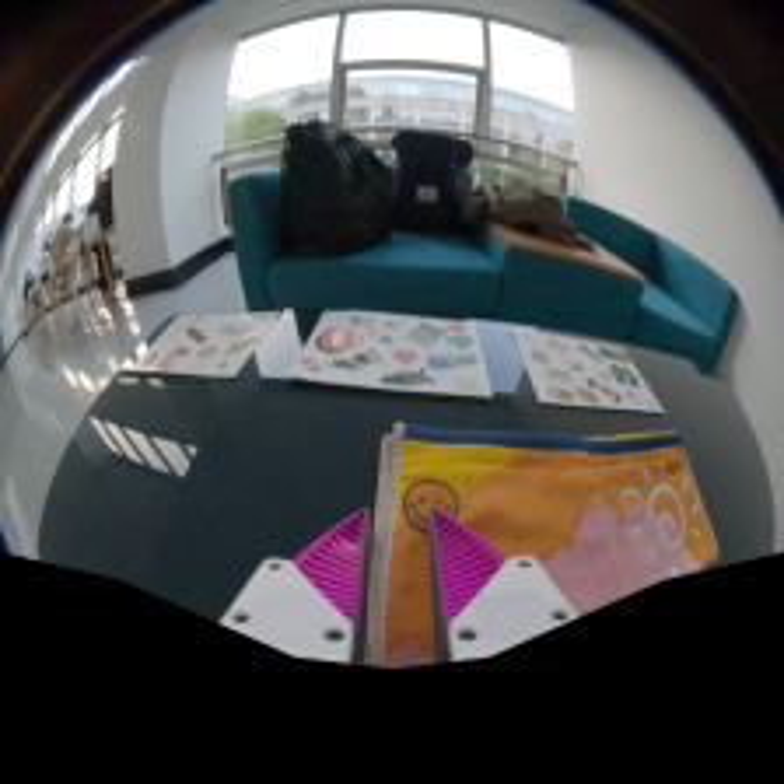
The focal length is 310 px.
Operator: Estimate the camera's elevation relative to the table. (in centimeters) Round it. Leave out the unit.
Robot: 20
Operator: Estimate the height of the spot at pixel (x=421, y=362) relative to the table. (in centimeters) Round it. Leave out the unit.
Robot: 0
